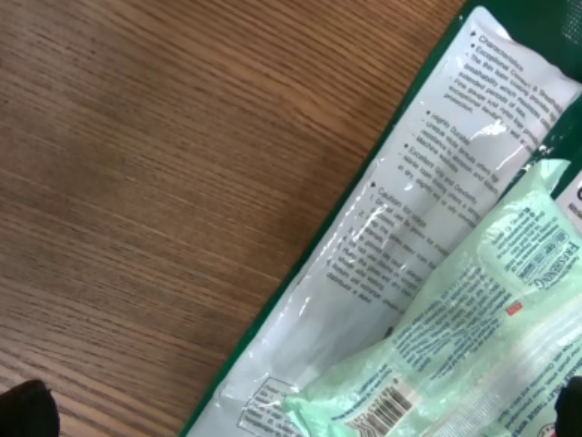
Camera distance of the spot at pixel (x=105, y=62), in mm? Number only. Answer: 182
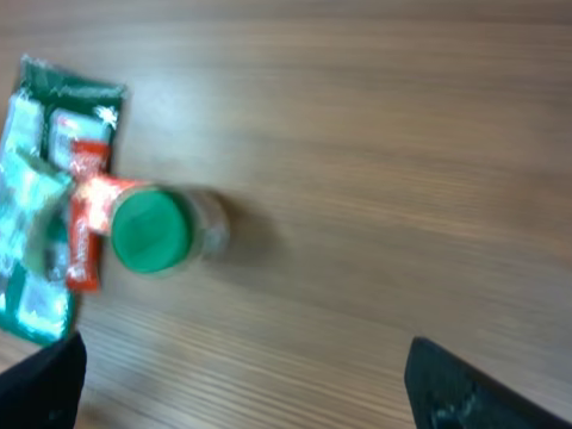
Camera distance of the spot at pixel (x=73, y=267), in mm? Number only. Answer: 370
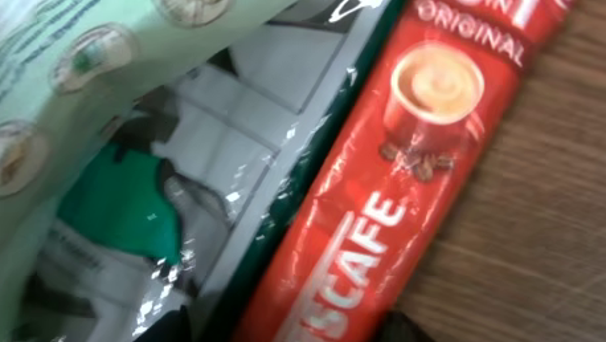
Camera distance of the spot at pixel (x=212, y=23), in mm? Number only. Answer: 69
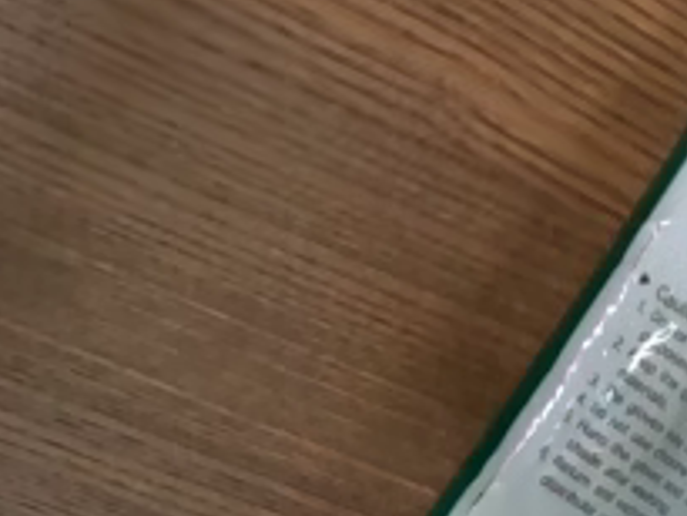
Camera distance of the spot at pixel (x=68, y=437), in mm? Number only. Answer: 190
